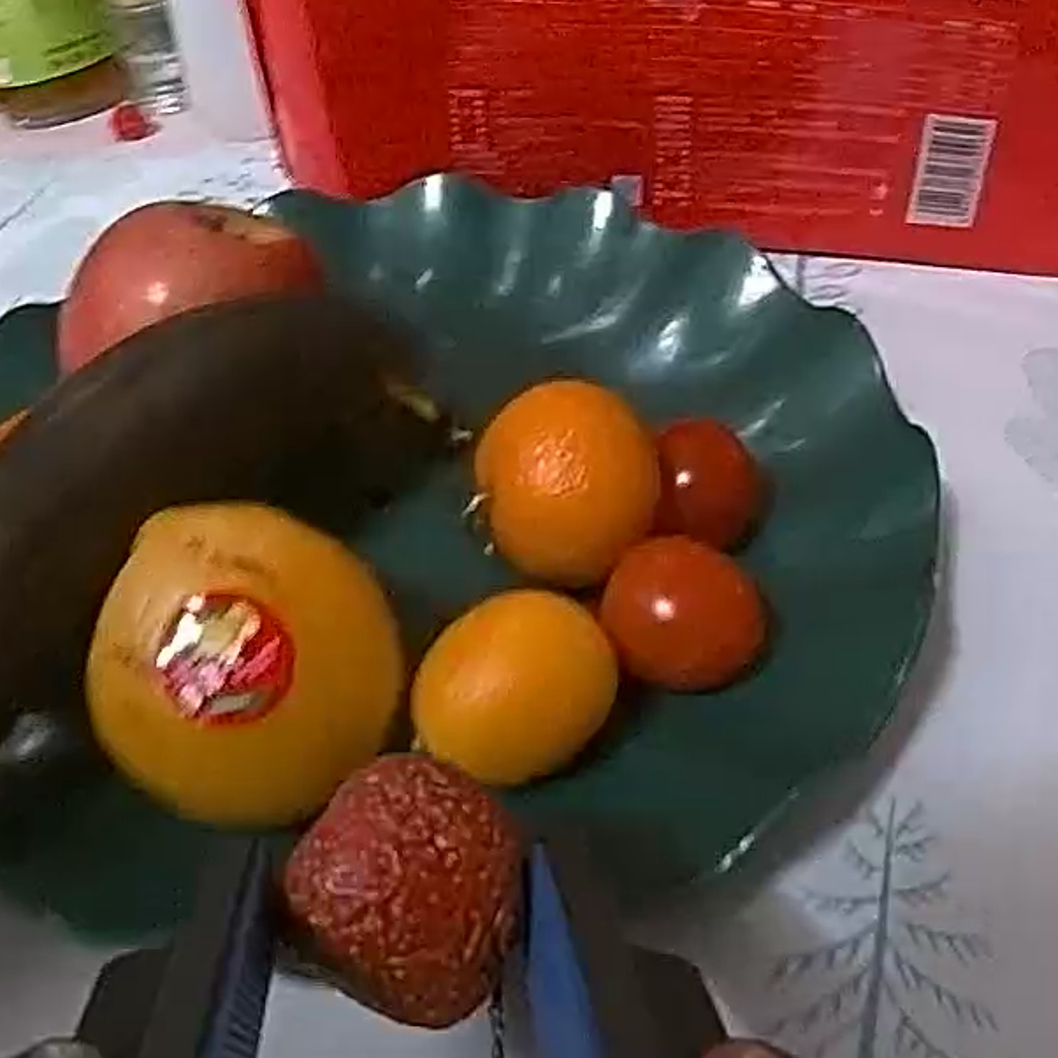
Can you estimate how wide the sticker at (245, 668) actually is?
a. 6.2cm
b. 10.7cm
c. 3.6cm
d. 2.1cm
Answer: d. 2.1cm
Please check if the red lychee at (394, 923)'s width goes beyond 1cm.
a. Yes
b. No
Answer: a. Yes
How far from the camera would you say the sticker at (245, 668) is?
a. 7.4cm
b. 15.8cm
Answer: b. 15.8cm
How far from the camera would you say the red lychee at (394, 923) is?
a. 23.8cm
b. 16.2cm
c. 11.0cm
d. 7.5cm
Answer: c. 11.0cm
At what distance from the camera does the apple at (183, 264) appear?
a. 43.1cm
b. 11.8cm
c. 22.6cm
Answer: c. 22.6cm
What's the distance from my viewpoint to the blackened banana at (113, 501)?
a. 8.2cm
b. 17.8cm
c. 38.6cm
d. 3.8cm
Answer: b. 17.8cm
